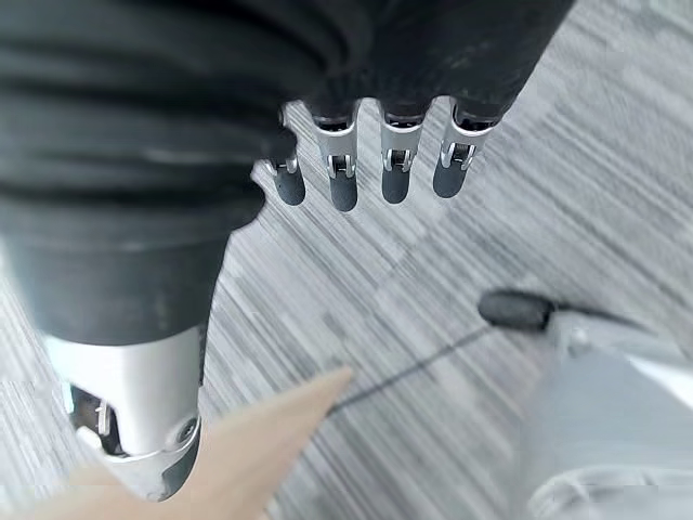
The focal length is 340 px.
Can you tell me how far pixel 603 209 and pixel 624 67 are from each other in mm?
225

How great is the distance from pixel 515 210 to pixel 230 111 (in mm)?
620

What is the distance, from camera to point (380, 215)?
2.153 feet

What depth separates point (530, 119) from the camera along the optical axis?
1.865 ft

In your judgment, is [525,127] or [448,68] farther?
[525,127]

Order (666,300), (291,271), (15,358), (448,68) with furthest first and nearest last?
(15,358), (291,271), (666,300), (448,68)

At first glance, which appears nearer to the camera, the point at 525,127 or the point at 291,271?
the point at 525,127

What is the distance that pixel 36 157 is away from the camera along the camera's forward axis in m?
0.04

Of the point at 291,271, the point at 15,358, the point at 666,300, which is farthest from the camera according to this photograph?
the point at 15,358

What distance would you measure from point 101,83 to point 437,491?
724mm

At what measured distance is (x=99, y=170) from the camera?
4.1cm

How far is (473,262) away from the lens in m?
0.59

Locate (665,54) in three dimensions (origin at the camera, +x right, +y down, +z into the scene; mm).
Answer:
(509, -338, 502)

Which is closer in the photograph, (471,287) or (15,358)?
(471,287)

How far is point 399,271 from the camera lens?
0.64 m

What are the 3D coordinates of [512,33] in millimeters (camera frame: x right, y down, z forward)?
(34, -45, 63)

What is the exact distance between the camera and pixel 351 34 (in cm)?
5.3

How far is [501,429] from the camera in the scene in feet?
1.86

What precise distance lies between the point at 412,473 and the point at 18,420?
1289 mm

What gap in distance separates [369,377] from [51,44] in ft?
2.18

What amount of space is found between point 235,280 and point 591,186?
69.0cm

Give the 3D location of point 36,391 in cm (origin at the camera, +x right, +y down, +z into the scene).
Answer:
(-93.5, 36.4, 108.7)

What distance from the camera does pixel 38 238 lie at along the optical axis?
0.134 feet
